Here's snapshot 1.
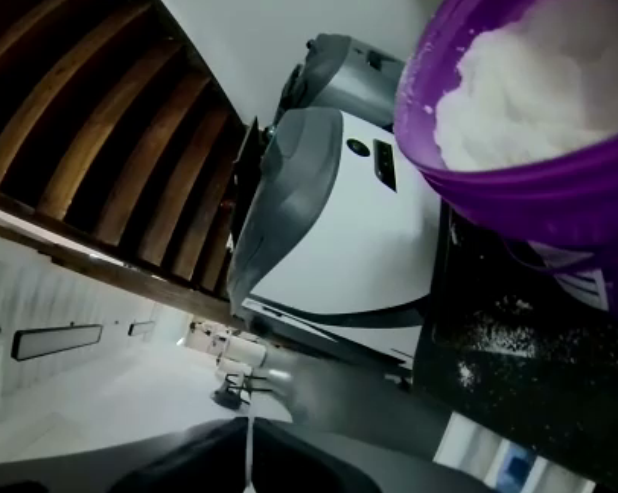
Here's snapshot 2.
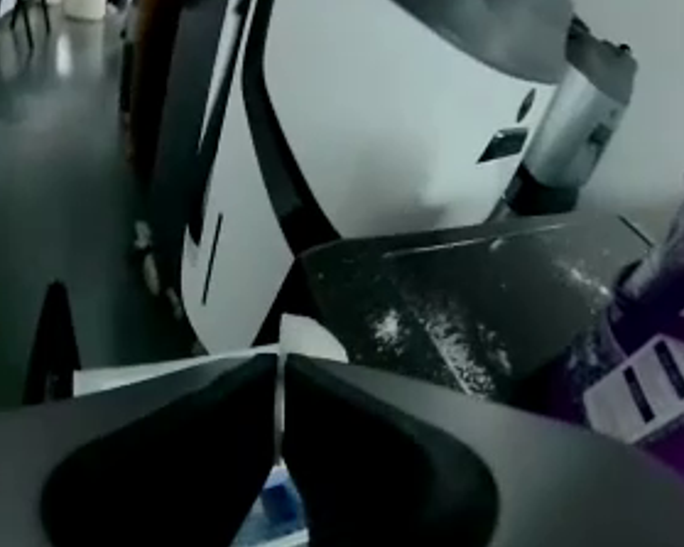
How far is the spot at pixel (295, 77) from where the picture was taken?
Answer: The depth is 0.415 m.
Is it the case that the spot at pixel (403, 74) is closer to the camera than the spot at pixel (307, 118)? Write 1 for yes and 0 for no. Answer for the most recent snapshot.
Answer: 1
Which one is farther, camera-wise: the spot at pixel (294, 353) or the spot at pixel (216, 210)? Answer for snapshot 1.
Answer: The more distant is the spot at pixel (294, 353).
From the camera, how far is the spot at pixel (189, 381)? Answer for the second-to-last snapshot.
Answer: Somewhere near 2.774 m.
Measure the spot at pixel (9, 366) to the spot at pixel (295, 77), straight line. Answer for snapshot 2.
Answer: Straight line: 1.003 m.
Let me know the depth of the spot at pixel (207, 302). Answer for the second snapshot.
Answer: About 0.708 m from the camera.
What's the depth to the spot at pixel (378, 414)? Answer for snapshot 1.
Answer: Roughly 1.108 m.
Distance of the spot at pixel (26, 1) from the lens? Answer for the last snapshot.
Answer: About 1.730 m.
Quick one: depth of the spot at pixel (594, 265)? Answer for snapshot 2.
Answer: Maybe 0.350 m.
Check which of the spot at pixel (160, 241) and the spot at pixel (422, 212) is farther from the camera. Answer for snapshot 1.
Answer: Probably the spot at pixel (160, 241).
